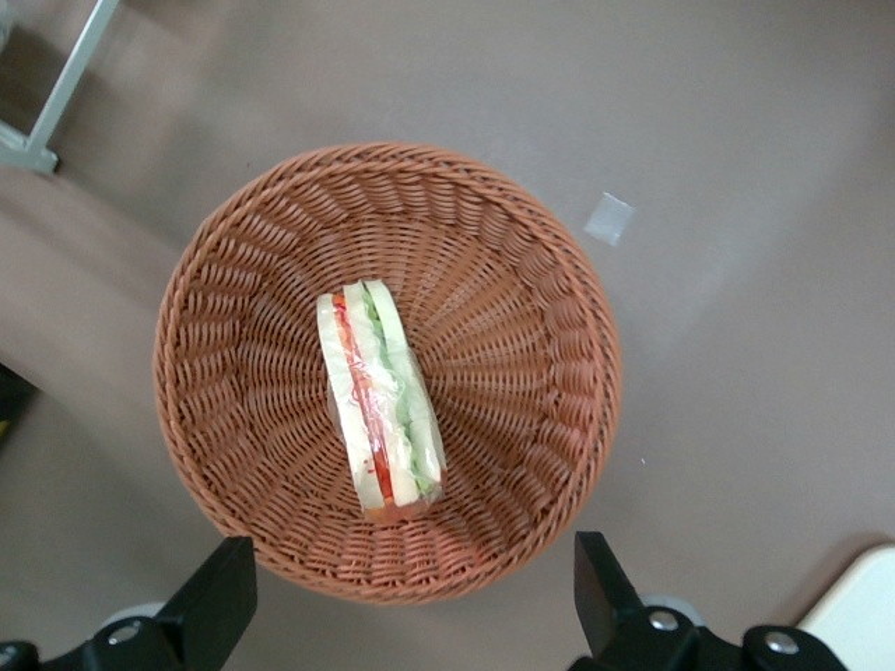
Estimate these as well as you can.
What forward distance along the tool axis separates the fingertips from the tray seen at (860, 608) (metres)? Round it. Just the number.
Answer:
0.21
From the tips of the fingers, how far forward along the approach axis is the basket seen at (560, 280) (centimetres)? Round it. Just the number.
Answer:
18
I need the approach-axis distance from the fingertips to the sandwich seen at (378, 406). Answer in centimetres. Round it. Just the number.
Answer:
14
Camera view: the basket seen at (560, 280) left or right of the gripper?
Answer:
right
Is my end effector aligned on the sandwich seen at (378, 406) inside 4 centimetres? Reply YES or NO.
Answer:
YES.
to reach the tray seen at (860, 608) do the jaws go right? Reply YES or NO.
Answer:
YES.
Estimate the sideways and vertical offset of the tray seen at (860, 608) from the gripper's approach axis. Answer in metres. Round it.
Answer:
0.32 right / 0.19 down
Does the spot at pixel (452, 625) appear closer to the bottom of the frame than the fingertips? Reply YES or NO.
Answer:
YES.
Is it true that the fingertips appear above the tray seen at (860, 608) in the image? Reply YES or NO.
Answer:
YES.
